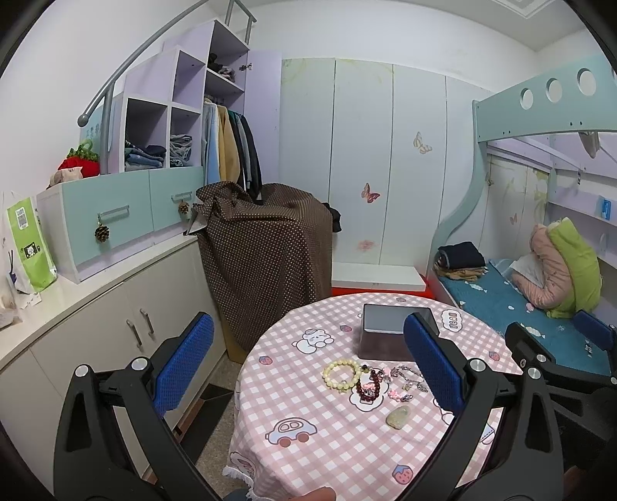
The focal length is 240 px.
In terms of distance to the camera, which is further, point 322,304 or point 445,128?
point 445,128

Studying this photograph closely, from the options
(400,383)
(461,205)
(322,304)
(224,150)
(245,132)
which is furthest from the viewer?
(461,205)

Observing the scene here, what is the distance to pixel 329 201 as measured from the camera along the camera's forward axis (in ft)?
5.12

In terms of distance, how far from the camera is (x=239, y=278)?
0.99m

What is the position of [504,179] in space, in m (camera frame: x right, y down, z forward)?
(1.463, -0.509, 1.263)

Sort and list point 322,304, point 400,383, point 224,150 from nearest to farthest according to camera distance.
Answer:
point 400,383
point 322,304
point 224,150

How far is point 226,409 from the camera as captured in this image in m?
0.89

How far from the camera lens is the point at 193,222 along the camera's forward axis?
0.92 meters

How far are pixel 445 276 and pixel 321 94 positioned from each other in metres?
1.43

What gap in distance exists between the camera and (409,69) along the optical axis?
3.845 ft

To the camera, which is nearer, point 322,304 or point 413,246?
point 322,304

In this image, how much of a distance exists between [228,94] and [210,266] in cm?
117.4

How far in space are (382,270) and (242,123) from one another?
4.252 ft

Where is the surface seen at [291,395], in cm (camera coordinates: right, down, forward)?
(-2.7, 22.9, 31.6)

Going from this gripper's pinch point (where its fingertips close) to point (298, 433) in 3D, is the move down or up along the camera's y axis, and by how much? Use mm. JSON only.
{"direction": "down", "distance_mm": 216}

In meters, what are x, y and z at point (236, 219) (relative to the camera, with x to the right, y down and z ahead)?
(-0.290, -0.113, 0.907)

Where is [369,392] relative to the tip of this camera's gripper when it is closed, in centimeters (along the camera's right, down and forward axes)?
(9.5, 19.3, 18.5)

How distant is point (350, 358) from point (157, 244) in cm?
80.3

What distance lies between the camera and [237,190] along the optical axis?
3.847ft

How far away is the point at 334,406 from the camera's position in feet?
0.97

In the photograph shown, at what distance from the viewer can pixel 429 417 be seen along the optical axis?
252mm

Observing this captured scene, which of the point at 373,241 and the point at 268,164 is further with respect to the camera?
the point at 373,241

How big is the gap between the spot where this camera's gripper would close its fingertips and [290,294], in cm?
79.1

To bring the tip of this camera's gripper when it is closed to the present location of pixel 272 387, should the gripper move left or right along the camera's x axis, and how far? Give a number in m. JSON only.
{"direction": "left", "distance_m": 0.059}

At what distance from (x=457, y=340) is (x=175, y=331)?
0.92 metres

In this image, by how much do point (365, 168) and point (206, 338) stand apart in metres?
1.52

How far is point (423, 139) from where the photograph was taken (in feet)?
4.35
